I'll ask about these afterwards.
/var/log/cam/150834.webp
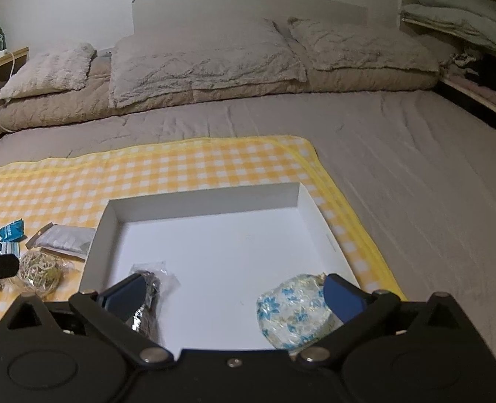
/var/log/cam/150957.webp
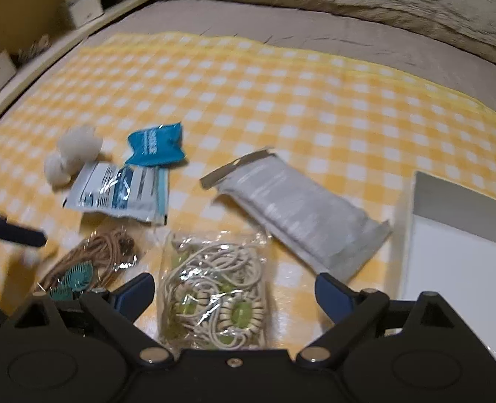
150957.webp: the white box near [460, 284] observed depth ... 0.174 m
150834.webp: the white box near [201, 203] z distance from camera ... 0.431 m
